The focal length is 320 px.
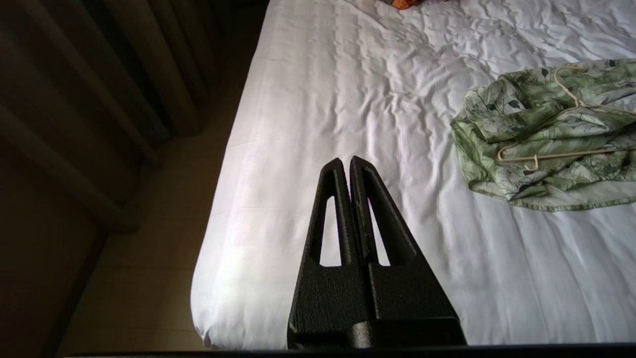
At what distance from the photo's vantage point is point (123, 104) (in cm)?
127.1

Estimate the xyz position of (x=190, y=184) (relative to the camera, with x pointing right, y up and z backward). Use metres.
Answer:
(-0.533, 0.001, -1.340)

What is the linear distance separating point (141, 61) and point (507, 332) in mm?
1407

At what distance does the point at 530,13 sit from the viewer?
877 mm

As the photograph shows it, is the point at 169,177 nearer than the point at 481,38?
No

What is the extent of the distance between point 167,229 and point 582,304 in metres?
1.230

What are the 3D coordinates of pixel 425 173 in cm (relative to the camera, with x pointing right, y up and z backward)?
(20.5, 2.0, -60.6)

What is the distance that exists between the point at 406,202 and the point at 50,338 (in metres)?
1.252

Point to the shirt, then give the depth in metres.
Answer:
(546, 134), 0.598 metres

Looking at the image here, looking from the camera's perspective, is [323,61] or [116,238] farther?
[116,238]

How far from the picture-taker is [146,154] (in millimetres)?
1347

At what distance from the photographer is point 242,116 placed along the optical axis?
2.370ft

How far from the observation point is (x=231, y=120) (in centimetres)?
154.6

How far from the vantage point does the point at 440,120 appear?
2.245 feet

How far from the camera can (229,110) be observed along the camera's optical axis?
5.193 feet

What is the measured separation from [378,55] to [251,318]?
683mm

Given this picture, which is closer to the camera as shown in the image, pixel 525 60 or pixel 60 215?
pixel 525 60

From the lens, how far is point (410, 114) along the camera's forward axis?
698 mm
